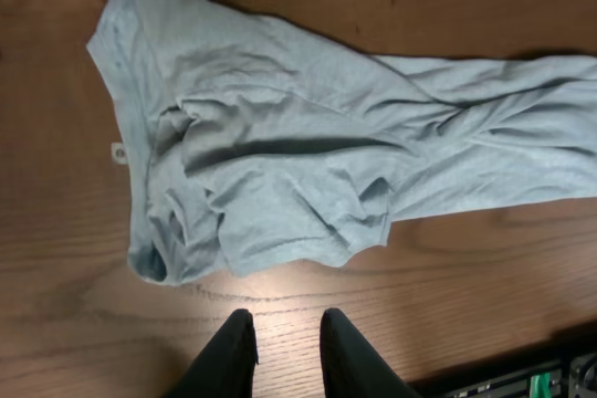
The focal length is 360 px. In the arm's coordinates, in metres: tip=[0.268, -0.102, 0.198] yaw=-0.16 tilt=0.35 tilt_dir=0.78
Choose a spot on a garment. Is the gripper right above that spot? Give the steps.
Garment: pixel (303, 142)
Going straight down, the gripper lands at: (233, 196)
Gap right in the picture ≈ 0.058 m
Gap up in the picture ≈ 0.045 m
Picture right, in the arm's axes = (cos(yaw), sin(yaw)) = (cos(-0.16), sin(-0.16)) = (0.987, -0.159)
Picture up, in the arm's axes = (-sin(yaw), cos(yaw)) = (0.159, 0.987)
Move = gap right × picture right + gap up × picture up = 0.058 × (0.987, -0.159) + 0.045 × (0.159, 0.987) = (0.064, 0.035) m
Goal = tip + move = (0.268, -0.102) + (0.064, 0.035) = (0.332, -0.067) m
Distance to move = √(0.064² + 0.035²) = 0.073 m
Lined up (within 0.02 m)? 0.073 ≥ 0.02, so no
